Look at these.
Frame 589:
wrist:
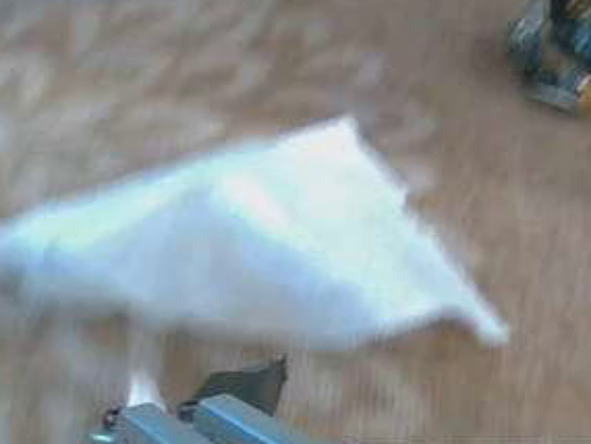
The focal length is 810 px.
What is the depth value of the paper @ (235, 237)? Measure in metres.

0.304m.

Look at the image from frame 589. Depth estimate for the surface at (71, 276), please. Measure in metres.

0.311m.

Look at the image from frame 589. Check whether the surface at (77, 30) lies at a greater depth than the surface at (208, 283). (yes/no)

Yes.

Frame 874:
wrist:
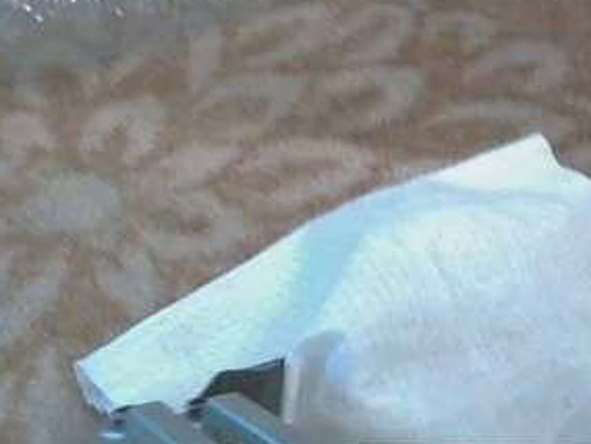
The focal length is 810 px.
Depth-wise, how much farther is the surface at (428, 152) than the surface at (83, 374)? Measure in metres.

0.078m.

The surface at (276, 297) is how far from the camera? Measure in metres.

0.241m.

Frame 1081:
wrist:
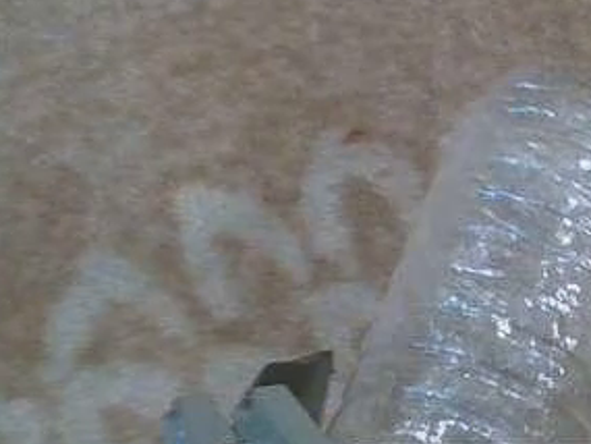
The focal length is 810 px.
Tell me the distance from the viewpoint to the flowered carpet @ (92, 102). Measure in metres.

0.288m.

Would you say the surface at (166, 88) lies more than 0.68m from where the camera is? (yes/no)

No.

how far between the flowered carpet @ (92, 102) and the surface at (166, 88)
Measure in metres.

0.025m.

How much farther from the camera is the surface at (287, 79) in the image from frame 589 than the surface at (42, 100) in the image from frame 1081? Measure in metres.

0.169m.

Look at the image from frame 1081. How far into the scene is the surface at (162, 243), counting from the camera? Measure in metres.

0.260m.

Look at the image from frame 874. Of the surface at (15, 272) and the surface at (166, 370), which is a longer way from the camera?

The surface at (15, 272).

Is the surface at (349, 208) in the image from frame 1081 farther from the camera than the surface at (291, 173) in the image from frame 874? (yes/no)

No.

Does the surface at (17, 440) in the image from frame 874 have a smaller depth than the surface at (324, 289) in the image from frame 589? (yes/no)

Yes.

